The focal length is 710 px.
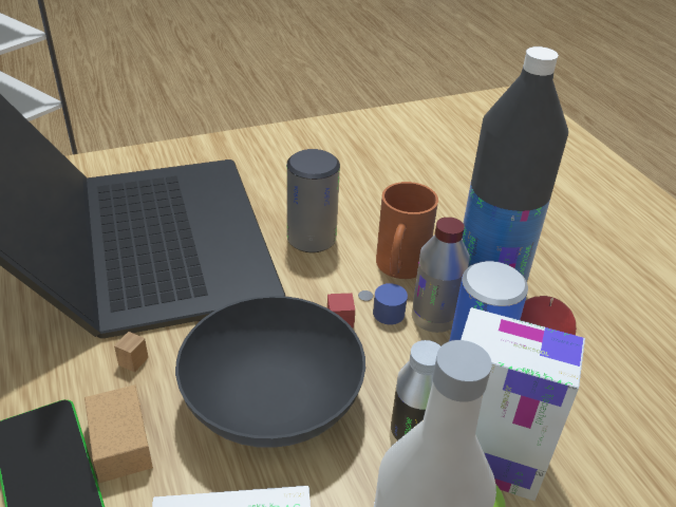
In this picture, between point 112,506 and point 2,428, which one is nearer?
point 112,506

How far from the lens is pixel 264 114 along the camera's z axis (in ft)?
8.185

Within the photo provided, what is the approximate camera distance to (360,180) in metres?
1.064

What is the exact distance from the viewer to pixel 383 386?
2.486 feet

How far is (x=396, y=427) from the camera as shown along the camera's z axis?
67.8 cm

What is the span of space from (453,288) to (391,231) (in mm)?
117

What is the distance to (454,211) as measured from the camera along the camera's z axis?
101.1cm

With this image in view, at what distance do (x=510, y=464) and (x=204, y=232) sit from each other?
1.614 feet

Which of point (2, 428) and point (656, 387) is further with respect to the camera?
point (656, 387)

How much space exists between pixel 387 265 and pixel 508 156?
0.236m

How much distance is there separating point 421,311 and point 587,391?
19.8cm

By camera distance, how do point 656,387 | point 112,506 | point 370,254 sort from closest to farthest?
point 112,506 → point 656,387 → point 370,254

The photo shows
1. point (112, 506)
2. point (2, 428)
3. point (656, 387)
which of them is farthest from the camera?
point (656, 387)

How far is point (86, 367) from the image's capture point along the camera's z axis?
762 millimetres

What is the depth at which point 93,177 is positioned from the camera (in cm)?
101.9

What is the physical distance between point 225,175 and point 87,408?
17.78 inches

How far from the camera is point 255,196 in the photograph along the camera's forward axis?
3.345 ft

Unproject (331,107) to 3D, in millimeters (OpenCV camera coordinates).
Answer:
(-25, -527, 2557)

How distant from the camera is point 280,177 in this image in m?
1.060

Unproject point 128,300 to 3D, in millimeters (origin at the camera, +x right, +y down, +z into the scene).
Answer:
(-244, 55, 825)

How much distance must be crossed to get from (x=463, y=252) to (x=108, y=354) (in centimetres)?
40.3

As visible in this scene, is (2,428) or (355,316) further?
(355,316)

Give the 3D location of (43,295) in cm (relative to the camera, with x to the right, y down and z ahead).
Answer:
(-30.3, 4.3, 73.1)
